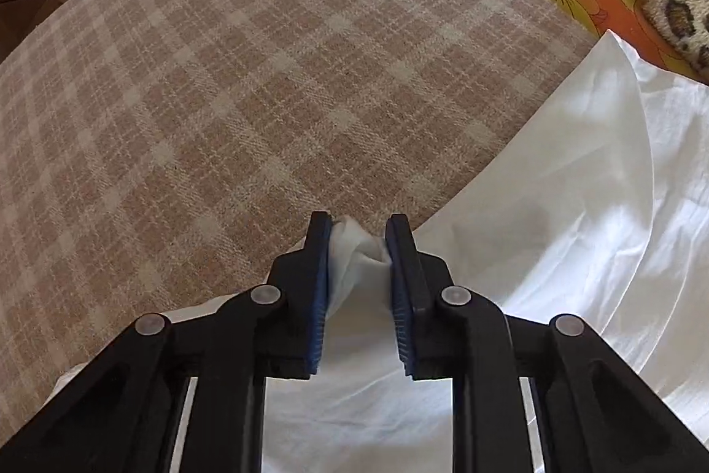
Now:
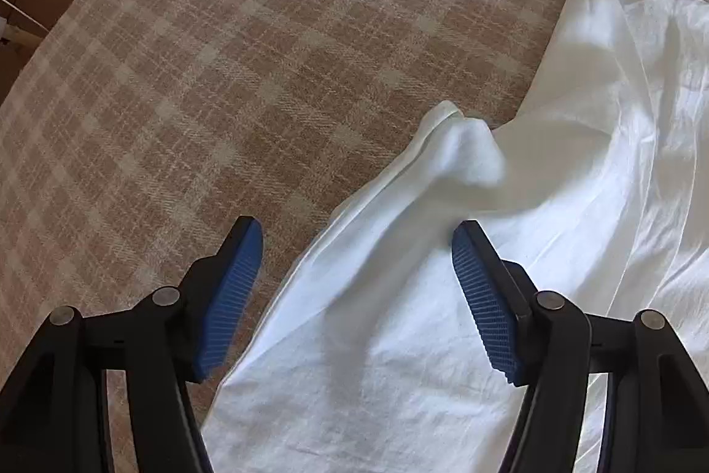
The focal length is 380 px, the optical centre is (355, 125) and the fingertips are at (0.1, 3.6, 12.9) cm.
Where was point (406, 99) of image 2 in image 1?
[350, 146]
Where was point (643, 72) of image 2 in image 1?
[652, 174]
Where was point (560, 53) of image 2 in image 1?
[539, 130]
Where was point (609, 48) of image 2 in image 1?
[606, 136]
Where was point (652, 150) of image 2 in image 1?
[633, 265]
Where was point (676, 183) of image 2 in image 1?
[647, 313]
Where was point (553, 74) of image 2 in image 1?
[527, 154]
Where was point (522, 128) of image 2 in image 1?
[462, 208]
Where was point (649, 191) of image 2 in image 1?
[610, 317]
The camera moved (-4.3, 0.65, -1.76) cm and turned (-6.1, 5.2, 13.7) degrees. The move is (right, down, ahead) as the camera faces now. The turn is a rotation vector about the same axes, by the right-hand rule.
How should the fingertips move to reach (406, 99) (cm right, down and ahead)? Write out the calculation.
Match in image 1: (350, 146)
Lens distortion: small
Corrected for the turn = (350, 146) rotated by (6.1, -5.2, -13.7) degrees = (316, 111)
Shift in x = 316 - 406 = -90 px
Pixels from centre = 316 - 355 = -39 px
Depth = (focal length * move right - pixels from centre * move ahead) / shift = (380 * (-4.3) - (-39) * (-1.76)) / (-90) = (-1634 - 68.64) / (-90) = -1702.64 / (-90) = 18.9 cm
Right of the camera = (x - centre x) * depth / focal length = (406 - 355) * 18.9 / 380 = 2.5 cm
Down from the camera = (y - centre y) * depth / focal length = (99 - 125) * 18.9 / 380 = -1.3 cm
Offset = (right, down, depth) - fingertips = (2.5, -1.3, 18.9) - (0.1, 3.6, 12.9) = (2.4, -4.9, 6.0) cm
Between the fingers? no
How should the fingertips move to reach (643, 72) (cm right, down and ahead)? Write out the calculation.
Match in image 1: (652, 174)
Lens distortion: too large to triangulate
Depth: about 16.9 cm
Right of the camera: about 16.5 cm
Down from the camera: about -3.0 cm
Offset = (right, down, depth) - fingertips = (16.5, -3.0, 16.9) - (0.1, 3.6, 12.9) = (16.4, -6.6, 4.0) cm
Between the fingers? no
